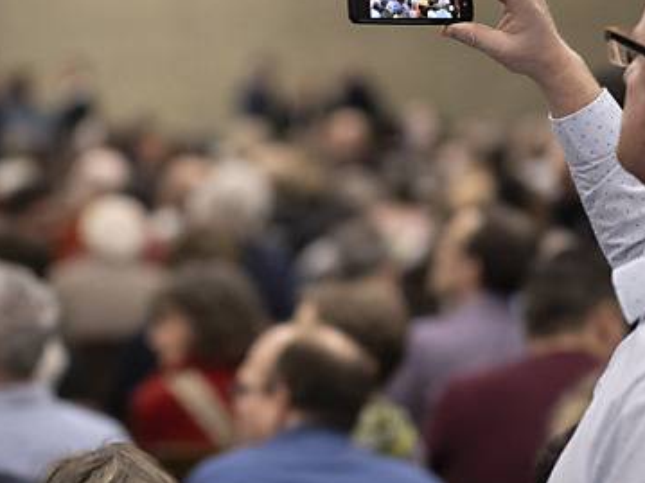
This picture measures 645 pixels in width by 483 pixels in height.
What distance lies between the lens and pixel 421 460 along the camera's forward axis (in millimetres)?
6265

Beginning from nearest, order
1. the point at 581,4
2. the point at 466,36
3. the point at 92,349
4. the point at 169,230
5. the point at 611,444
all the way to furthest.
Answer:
the point at 611,444
the point at 466,36
the point at 92,349
the point at 169,230
the point at 581,4

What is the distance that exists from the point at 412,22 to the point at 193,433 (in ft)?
14.4

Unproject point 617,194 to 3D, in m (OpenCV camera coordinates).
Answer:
(0.33, -0.05, 2.55)

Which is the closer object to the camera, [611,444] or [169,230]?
[611,444]

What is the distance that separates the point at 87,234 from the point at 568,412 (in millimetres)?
5236

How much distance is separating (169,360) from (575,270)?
4.58 ft

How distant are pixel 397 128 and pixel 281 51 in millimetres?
3466

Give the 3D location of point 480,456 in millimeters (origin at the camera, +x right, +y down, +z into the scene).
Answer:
(423, 576, 5995)

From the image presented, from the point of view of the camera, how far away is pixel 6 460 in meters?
5.64

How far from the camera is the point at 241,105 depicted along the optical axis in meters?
22.6

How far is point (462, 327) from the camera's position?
7398mm

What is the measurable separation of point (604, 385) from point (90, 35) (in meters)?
21.5

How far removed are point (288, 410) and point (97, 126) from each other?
14.3 m

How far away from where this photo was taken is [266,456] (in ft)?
16.4

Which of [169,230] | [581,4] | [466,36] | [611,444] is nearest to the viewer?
[611,444]

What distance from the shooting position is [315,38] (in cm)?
2347

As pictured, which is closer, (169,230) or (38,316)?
(38,316)

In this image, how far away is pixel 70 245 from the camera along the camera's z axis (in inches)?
438

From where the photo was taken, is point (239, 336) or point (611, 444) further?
point (239, 336)

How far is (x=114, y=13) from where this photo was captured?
76.2 ft

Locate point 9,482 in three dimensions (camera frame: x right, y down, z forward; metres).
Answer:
(-0.66, 0.51, 4.73)

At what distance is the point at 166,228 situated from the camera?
37.4 ft
